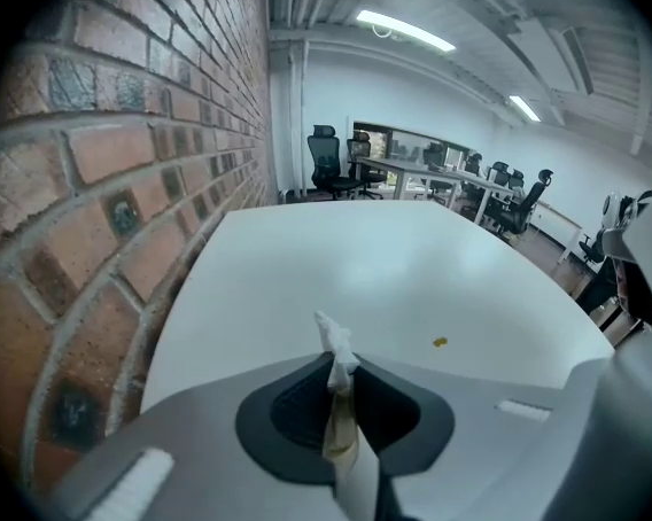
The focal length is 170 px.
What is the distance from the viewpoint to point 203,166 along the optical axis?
27.7 centimetres

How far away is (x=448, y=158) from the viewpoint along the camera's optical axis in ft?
10.367

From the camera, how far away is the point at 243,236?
279 mm

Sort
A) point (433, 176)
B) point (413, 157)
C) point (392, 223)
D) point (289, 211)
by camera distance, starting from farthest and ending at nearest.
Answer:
point (413, 157) → point (433, 176) → point (289, 211) → point (392, 223)

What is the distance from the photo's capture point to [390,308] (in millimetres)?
158

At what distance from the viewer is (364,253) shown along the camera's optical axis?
9.32 inches

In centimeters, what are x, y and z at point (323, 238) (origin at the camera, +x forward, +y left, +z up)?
(27.1, 0.5, 3.6)

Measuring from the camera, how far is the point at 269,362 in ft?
0.387

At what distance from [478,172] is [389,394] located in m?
4.250

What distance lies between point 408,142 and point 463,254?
13.076ft

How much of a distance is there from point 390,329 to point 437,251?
17.5 cm

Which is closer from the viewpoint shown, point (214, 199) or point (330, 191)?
point (214, 199)

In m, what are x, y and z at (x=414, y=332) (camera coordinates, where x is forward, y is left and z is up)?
(0.135, -0.079, -0.064)

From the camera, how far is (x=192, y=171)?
0.236 metres

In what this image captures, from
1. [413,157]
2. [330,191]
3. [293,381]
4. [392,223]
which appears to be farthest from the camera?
[413,157]

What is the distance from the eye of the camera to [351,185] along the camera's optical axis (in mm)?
2119

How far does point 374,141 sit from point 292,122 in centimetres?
167.5

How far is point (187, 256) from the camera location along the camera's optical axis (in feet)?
0.713

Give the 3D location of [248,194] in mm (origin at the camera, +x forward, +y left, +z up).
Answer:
(656, 319, 271)

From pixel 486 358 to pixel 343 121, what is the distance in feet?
11.663

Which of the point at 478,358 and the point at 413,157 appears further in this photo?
the point at 413,157

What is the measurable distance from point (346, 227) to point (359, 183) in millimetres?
2151
